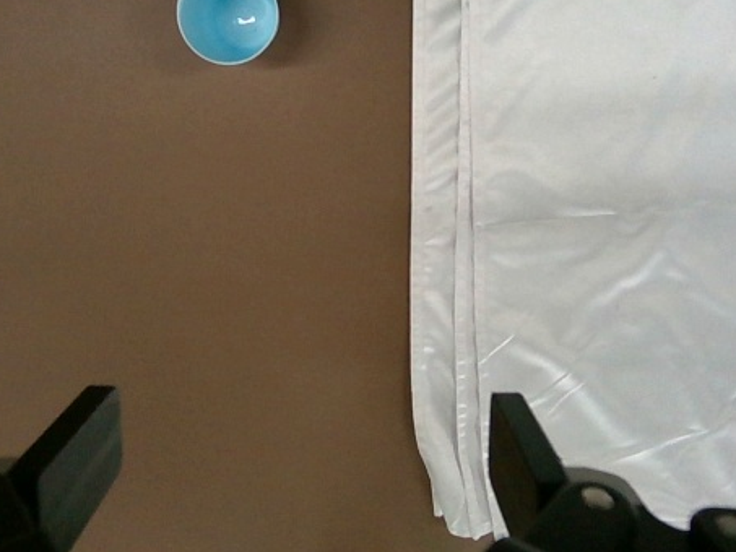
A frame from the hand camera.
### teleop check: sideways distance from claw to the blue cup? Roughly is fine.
4 inches left, approximately.

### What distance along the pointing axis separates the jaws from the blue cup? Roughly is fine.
Something like 15 inches.

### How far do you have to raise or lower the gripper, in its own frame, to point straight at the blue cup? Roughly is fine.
Target offset 7 inches up.

